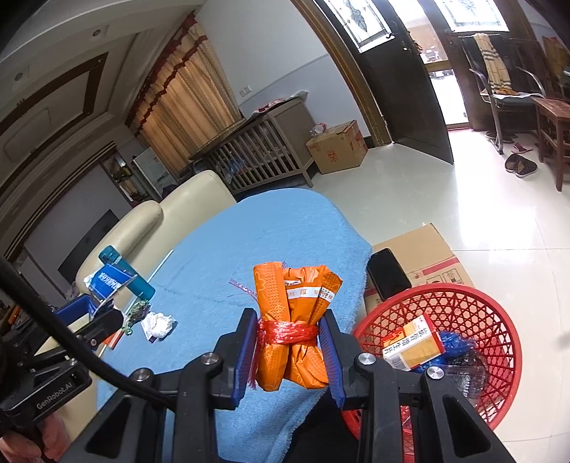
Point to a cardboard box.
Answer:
(432, 252)

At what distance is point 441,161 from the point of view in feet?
4.868

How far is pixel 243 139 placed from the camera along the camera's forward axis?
224.3 cm

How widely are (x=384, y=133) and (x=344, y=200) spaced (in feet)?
3.553

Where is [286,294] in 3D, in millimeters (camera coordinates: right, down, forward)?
(1, 31, 113)

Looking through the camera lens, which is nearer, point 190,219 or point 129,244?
point 129,244

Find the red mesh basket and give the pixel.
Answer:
(485, 308)

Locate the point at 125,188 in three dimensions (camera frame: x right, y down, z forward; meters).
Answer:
(-3.353, -1.000, 4.039)

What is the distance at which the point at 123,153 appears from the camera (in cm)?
392.0

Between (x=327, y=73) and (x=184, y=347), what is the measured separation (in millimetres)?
2536

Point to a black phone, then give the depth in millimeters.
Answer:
(387, 272), 480 millimeters

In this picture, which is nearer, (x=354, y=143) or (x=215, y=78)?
(x=354, y=143)

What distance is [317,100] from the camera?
2.250 metres

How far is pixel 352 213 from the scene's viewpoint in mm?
1579

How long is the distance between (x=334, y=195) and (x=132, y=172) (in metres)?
4.392

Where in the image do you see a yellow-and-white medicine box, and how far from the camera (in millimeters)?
[413, 342], 247 millimeters

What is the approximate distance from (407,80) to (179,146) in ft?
12.164

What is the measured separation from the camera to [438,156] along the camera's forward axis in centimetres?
151.6

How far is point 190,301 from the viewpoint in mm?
492

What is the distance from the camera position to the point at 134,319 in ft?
1.877

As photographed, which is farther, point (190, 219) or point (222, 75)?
point (222, 75)
